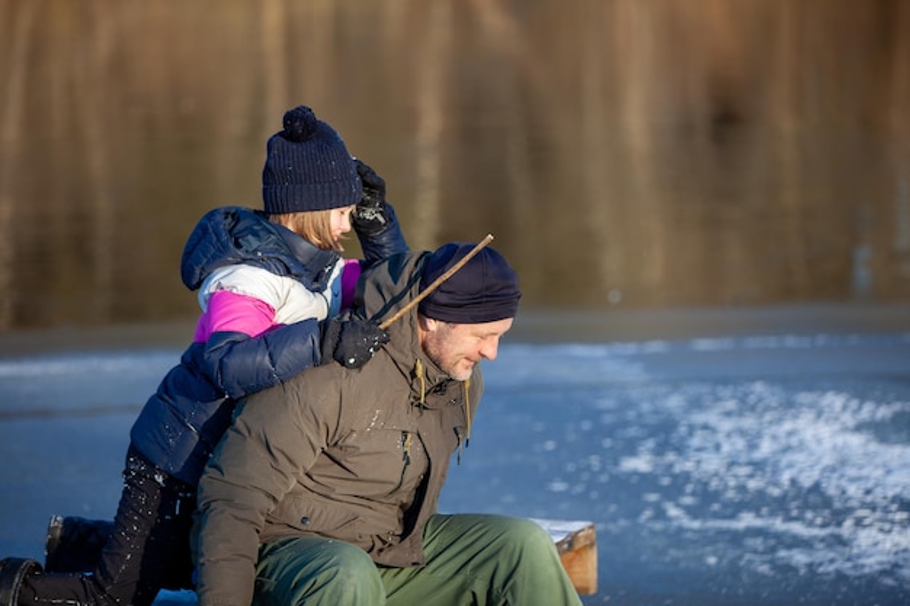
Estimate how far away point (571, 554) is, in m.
9.22
